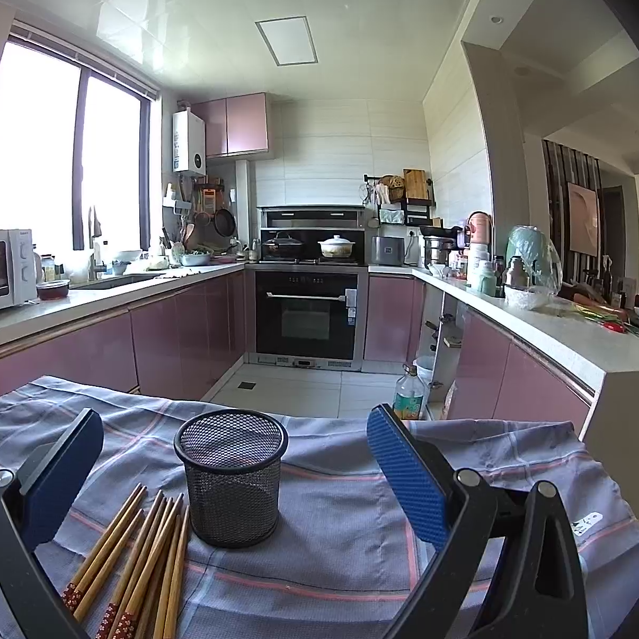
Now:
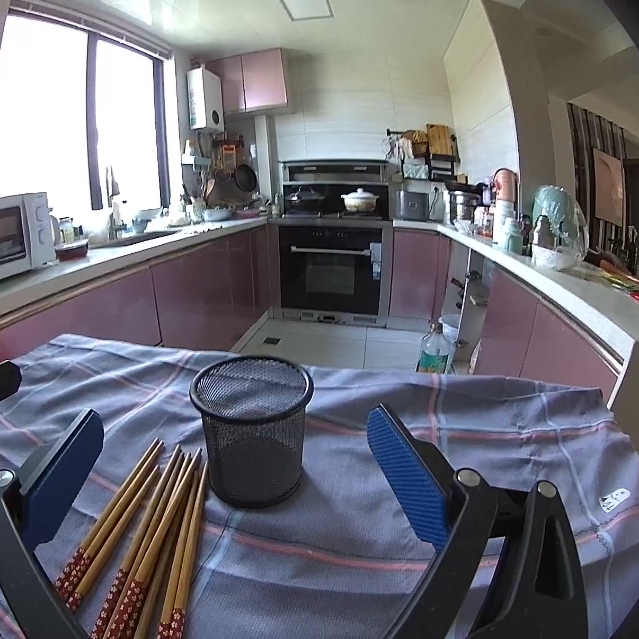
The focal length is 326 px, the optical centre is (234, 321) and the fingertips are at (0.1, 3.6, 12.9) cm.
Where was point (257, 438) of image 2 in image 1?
[237, 485]
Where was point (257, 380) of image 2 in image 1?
[236, 432]
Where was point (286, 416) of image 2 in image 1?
[263, 466]
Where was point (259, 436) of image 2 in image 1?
[239, 483]
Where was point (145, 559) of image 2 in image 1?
[134, 595]
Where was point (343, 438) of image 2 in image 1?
[317, 483]
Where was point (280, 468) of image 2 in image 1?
[258, 512]
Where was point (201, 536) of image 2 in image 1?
[185, 574]
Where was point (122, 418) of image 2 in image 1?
[106, 463]
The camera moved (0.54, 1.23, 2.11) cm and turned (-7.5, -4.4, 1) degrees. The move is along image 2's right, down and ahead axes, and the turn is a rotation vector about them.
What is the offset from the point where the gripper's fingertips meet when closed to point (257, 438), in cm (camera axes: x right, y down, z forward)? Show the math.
Match in image 1: (237, 485)
Lens distortion: too large to triangulate
Depth ≈ 20.4 cm
Right of the camera ≈ 1.6 cm
Down from the camera ≈ 7.7 cm
Offset = (right, down, depth) - fingertips = (1.6, 7.7, 20.4) - (0.1, 3.6, 12.9) = (1.5, 4.1, 7.5) cm
Between the fingers? no
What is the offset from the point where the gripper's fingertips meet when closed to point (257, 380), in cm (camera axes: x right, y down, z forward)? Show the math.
Match in image 1: (236, 432)
Lens distortion: small
Without the rotation = (236, 432) rotated by (7.5, 4.4, -1) degrees = (262, 386)
Parallax in y = 386 - 380 = 6 px, too small to triangulate
Depth ≈ 26.1 cm
Right of the camera = (x - centre x) * depth / focal length = (257 - 234) * 26.1 / 326 = 1.8 cm
Down from the camera = (y - centre y) * depth / focal length = (380 - 321) * 26.1 / 326 = 4.7 cm
Offset = (right, down, depth) - fingertips = (1.8, 4.7, 26.1) - (0.1, 3.6, 12.9) = (1.7, 1.1, 13.2) cm
Between the fingers? no
